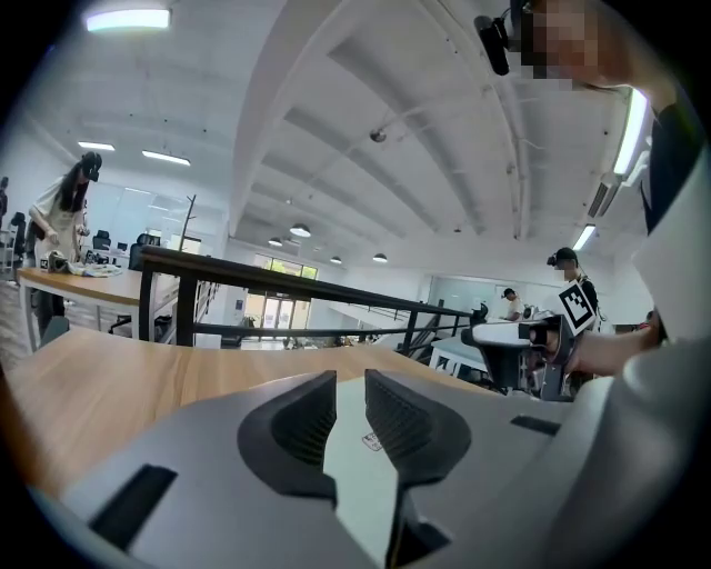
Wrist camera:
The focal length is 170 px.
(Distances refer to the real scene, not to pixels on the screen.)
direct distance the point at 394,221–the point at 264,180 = 4.64 meters
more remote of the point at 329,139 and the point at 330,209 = The point at 330,209
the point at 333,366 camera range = 0.54 meters
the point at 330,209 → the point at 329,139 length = 2.96 meters
